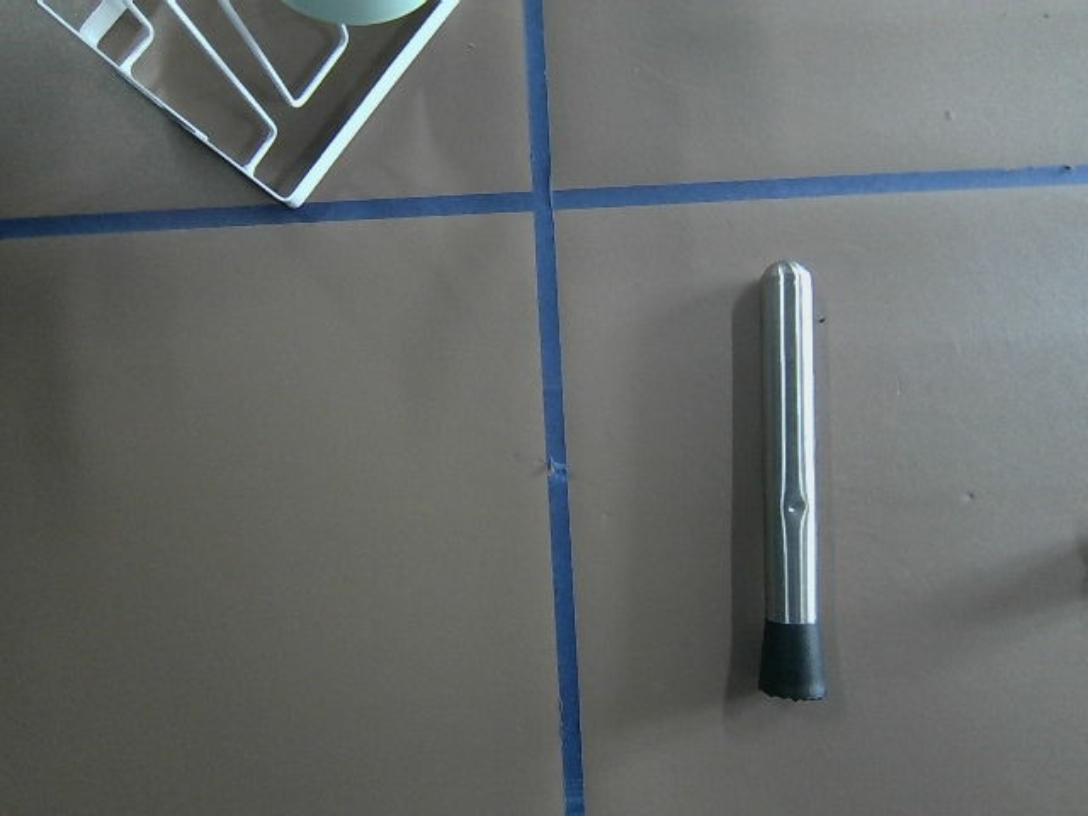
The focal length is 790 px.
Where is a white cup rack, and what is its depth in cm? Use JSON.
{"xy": [274, 87], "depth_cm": 38.8}
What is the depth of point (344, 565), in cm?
39.2
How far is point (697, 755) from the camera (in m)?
0.40
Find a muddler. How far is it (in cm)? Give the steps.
Pixel: (786, 478)
Edges: (792, 262), (792, 699)
Span in the image = 699 − 262 = 437 px
Real span ≈ 20.7 cm
Distance = focal length × real span ÷ span in the image = 790 × 20.7 ÷ 437 = 37.4 cm
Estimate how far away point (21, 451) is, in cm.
38.9
